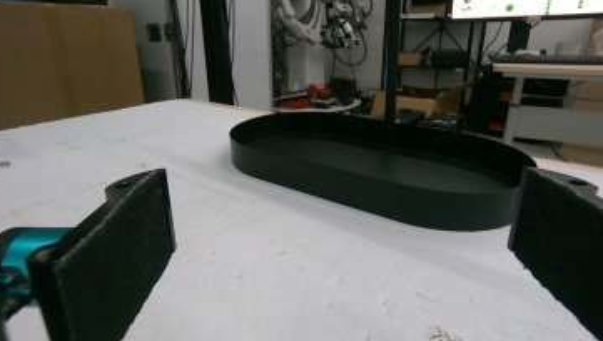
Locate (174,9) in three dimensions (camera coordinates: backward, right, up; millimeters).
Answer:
(-1476, -519, 660)

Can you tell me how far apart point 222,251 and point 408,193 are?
5.17 inches

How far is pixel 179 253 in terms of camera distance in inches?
9.13

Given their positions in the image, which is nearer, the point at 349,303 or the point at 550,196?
the point at 550,196

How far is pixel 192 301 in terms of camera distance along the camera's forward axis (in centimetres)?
19.1

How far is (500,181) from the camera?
1.079ft

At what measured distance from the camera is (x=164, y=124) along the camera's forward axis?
546 millimetres

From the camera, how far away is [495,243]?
23.7 centimetres

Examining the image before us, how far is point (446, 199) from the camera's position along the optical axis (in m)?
0.244

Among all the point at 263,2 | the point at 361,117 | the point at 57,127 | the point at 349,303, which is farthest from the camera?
the point at 263,2

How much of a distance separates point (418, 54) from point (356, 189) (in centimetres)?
294.5

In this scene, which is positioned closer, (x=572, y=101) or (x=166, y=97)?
(x=572, y=101)

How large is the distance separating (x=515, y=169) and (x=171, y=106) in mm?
566

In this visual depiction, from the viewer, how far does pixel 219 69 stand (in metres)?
1.453

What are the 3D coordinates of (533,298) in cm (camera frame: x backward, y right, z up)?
(-18.9, 12.2, -6.7)

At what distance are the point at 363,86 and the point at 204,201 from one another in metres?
3.514

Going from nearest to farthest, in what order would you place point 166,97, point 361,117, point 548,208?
1. point 548,208
2. point 361,117
3. point 166,97

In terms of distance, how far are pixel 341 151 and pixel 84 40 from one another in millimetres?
1881

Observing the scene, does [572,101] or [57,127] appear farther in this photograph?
[572,101]

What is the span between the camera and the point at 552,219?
0.074 meters

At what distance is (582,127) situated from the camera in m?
1.554

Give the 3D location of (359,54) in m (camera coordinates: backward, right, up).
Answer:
(-3.554, 0.575, 1.140)

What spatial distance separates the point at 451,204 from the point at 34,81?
6.623ft
